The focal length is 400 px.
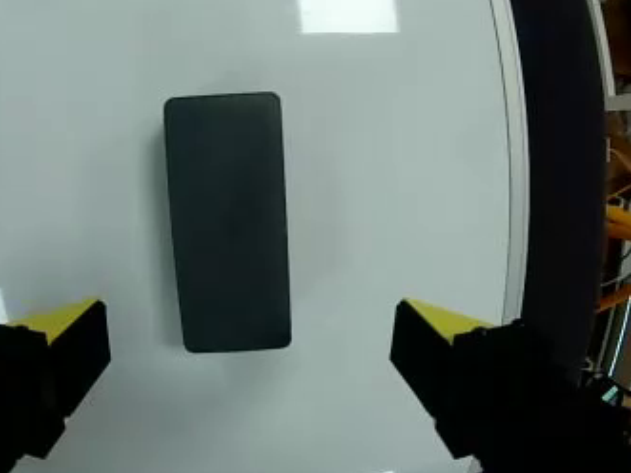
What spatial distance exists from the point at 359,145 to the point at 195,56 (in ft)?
0.31

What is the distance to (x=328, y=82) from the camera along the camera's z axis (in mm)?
190

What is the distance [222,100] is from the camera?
0.473ft

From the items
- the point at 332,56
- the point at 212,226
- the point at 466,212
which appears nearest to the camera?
the point at 212,226

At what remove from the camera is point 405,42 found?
0.19 meters

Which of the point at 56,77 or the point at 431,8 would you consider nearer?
the point at 56,77

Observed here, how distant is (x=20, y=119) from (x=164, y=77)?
8.2 cm

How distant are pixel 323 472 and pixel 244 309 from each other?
167 millimetres

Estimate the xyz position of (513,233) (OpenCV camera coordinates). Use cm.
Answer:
(12.9, 0.3, 23.8)

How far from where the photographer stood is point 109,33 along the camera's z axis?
0.16 m

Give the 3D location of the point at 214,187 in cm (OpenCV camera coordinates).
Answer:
(-3.9, -1.9, 15.1)

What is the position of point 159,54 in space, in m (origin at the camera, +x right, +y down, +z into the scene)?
(-0.074, -0.086, 0.167)

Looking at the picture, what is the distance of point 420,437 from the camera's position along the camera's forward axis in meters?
0.26

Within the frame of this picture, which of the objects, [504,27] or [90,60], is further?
[504,27]

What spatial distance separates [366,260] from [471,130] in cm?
9.5

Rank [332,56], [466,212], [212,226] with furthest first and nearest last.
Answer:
1. [466,212]
2. [332,56]
3. [212,226]

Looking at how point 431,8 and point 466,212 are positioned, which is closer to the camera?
point 431,8

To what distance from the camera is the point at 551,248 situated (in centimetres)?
26.3

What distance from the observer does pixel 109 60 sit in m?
0.16

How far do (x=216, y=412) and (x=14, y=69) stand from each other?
8.84 inches

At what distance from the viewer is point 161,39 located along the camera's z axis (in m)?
0.17

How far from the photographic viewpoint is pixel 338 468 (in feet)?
0.83

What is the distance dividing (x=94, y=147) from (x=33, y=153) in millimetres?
35
